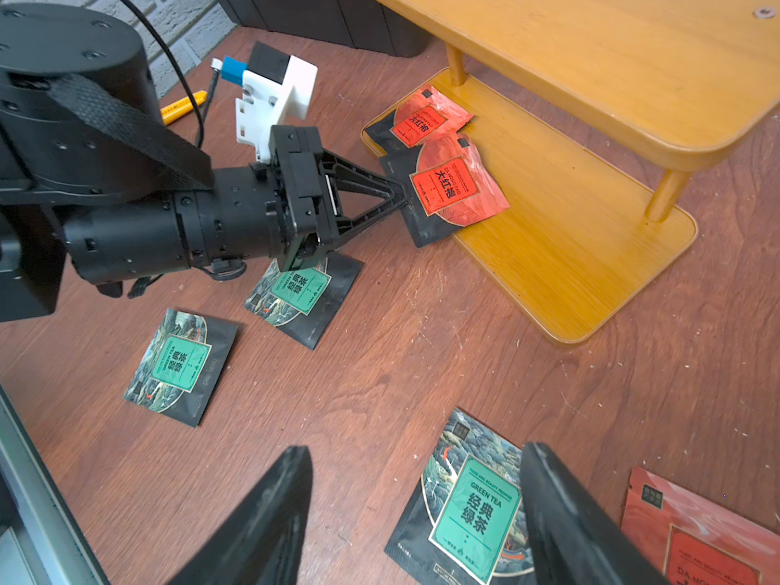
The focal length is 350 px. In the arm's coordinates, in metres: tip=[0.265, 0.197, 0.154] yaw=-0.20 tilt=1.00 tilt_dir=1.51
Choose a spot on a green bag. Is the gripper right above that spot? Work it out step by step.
Green bag: at (468, 506)
Where the gripper would land: (467, 477)
Error right in the picture ≈ 0.000 m
Error up in the picture ≈ -0.013 m
Picture right, in the arm's axes = (cos(yaw), sin(yaw)) = (cos(-0.20), sin(-0.20)) = (0.980, -0.199)
Picture up, in the arm's axes = (-sin(yaw), cos(yaw)) = (0.199, 0.980)
Move = error right × picture right + error up × picture up = 0.000 × (0.980, -0.199) + (-0.013) × (0.199, 0.980) = (-0.003, -0.013) m
New position = tip + move = (0.265, 0.197) + (-0.003, -0.013) = (0.262, 0.184) m
Length of the move = √((-0.003)² + (-0.013)²) = 0.013 m
Lined up (within 0.02 m)? 0.013 < 0.02, so yes
